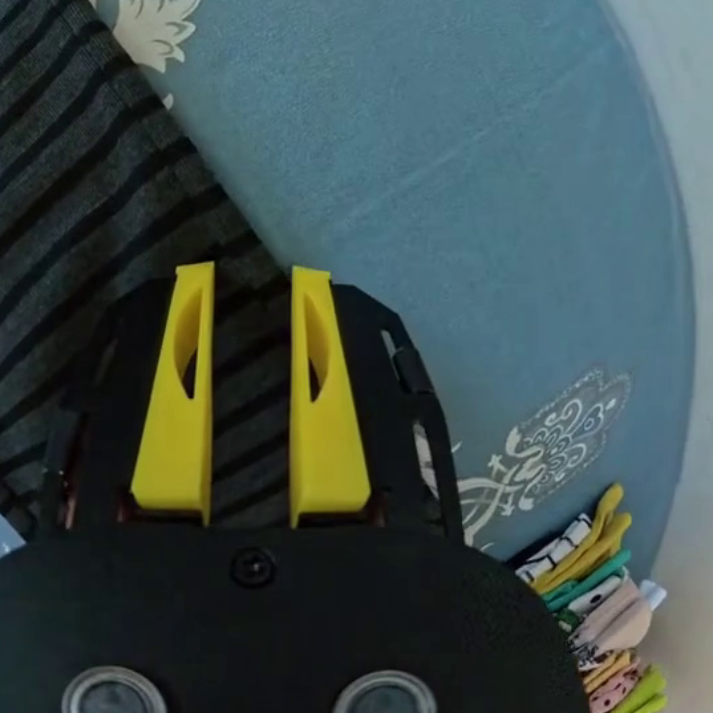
### the depth at the surface at x=278, y=118? A rough figure will do. Say it as you would aloud.
thirteen centimetres

### From where the camera stands, is the surface at x=226, y=317 or the surface at x=434, y=343 closer?
the surface at x=226, y=317

### Please determine how far apart the surface at x=12, y=116 and the surface at x=304, y=104 are. A rough figure will do. Say it as you would aloud.
thirteen centimetres

### Tell me if the surface at x=575, y=223 is farther away than the surface at x=12, y=116.
yes

### From where this photo was taken, how far away is the surface at x=304, y=104? A rough figure will do. Say it as you would aloud.
thirteen centimetres

### Quick one: depth of the surface at x=187, y=60? A rough figure will do. Say it as you would aloud.
eleven centimetres

